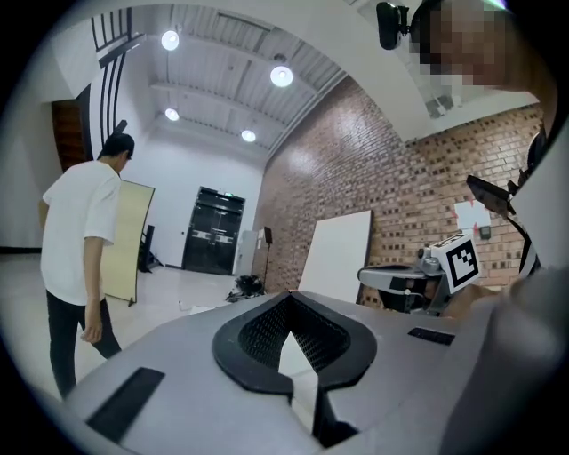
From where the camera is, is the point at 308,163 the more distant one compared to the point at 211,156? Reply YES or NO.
NO.
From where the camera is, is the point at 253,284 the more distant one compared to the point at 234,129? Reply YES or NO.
NO.
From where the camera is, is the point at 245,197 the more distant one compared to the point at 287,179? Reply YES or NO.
YES.
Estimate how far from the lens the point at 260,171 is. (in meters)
6.20
